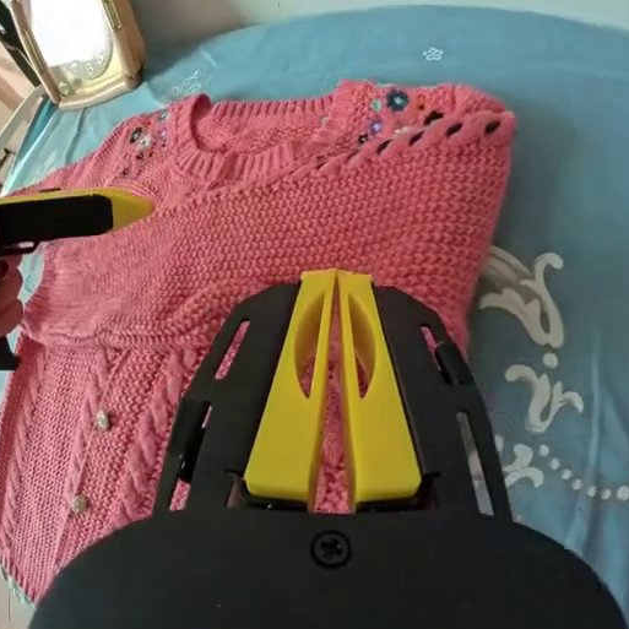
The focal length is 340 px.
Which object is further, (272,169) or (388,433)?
(272,169)

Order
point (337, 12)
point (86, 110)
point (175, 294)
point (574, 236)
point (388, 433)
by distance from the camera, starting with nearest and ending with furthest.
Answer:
point (388, 433) → point (574, 236) → point (175, 294) → point (337, 12) → point (86, 110)

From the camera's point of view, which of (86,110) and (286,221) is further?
(86,110)

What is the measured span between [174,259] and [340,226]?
14.3 cm

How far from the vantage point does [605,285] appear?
0.177m

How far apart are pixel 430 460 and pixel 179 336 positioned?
0.218m

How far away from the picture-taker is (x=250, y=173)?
0.939 feet

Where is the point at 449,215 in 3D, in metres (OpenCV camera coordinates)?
(0.080, -0.059, 0.188)

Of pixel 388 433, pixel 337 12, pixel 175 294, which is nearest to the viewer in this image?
pixel 388 433

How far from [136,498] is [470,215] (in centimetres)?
31.7

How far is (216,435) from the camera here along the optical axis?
0.070 metres

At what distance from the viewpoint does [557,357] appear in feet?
0.591

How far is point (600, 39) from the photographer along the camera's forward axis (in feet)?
0.686

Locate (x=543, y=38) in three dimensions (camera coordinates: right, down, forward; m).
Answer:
(0.240, -0.285, 0.232)

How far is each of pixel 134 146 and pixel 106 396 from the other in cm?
30.6

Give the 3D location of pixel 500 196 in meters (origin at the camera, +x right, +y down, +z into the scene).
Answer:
(0.121, -0.075, 0.192)

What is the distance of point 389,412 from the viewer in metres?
0.074

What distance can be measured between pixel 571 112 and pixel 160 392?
412mm

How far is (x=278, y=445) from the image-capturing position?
6.9 centimetres

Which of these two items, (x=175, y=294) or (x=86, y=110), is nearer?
(x=175, y=294)

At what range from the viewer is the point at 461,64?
0.256 metres

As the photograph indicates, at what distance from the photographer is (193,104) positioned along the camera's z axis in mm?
337

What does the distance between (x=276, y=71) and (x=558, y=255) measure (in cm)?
36.3
